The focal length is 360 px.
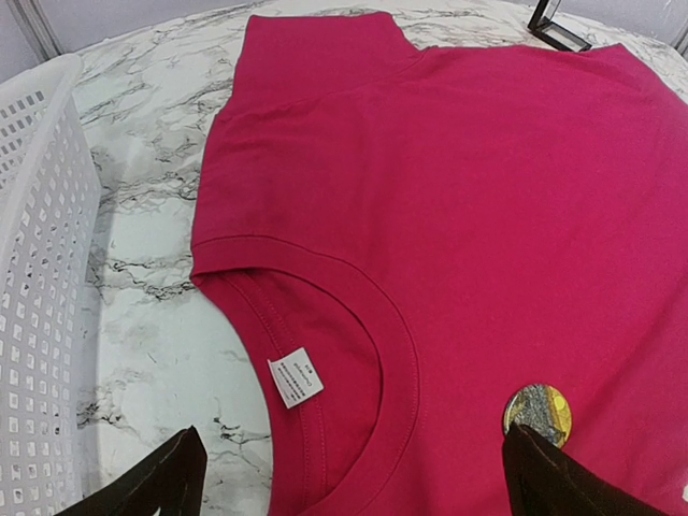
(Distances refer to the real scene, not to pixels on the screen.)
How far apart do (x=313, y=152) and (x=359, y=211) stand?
0.199 ft

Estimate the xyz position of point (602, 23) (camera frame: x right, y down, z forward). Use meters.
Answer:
(0.449, -0.431, 0.437)

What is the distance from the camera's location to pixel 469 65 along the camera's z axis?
31.4cm

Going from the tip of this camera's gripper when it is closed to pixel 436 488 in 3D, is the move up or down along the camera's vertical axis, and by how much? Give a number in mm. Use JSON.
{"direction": "down", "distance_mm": 63}

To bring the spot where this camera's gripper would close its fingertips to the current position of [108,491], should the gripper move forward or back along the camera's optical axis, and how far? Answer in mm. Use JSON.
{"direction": "back", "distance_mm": 37}

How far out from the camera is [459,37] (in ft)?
1.136

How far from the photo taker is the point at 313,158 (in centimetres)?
24.9

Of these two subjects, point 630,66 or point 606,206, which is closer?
point 606,206

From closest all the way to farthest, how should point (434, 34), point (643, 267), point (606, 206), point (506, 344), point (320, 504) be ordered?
point (320, 504)
point (506, 344)
point (643, 267)
point (606, 206)
point (434, 34)

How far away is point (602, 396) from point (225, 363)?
0.752 feet

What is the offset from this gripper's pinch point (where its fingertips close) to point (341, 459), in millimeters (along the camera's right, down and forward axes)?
(-6, 47, 75)

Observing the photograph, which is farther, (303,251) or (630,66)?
(630,66)

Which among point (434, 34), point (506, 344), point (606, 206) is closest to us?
point (506, 344)

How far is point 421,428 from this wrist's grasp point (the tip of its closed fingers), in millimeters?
95

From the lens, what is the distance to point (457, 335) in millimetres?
197

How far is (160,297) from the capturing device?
0.679 ft

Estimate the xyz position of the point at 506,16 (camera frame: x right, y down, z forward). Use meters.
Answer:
(0.216, -0.343, 0.388)

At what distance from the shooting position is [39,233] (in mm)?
136

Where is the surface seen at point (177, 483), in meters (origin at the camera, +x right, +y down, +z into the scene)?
(-0.045, 0.057, 0.076)

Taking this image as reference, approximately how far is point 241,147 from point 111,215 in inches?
4.46

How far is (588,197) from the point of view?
246 mm

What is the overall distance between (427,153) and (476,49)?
0.611ft

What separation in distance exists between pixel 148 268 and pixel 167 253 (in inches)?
0.64

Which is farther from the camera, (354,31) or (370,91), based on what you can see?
(354,31)

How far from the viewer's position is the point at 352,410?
0.179 meters

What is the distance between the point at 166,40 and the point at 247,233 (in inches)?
12.82

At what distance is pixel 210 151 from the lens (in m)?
0.250
